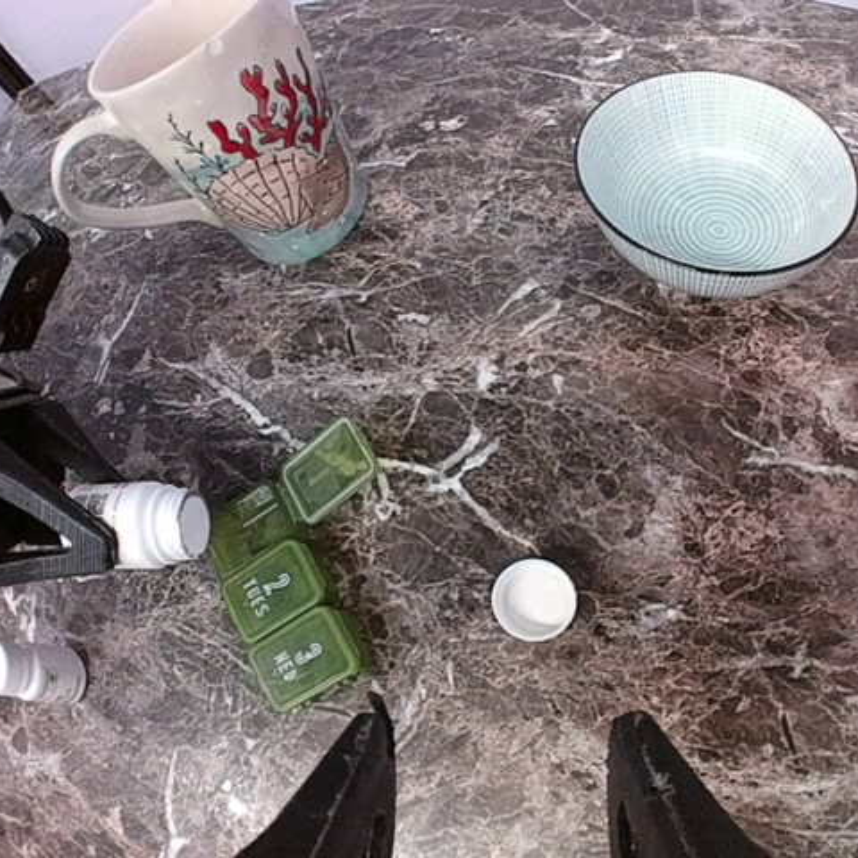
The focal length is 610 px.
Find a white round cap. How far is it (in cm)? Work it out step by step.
Location: (533, 597)
Opposite edges: (504, 571), (563, 630)
Apparent size = sqrt((563 - 504)**2 + (630 - 571)**2) = 83 px
Real size ~ 3.1 cm
Depth = focal length * real size / apparent size = 610 * 3.1 / 83 = 22.8 cm
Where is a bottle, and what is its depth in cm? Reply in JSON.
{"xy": [27, 671], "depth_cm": 21.1}
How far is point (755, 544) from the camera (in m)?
0.215
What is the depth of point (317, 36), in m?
0.391
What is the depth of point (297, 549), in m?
0.223
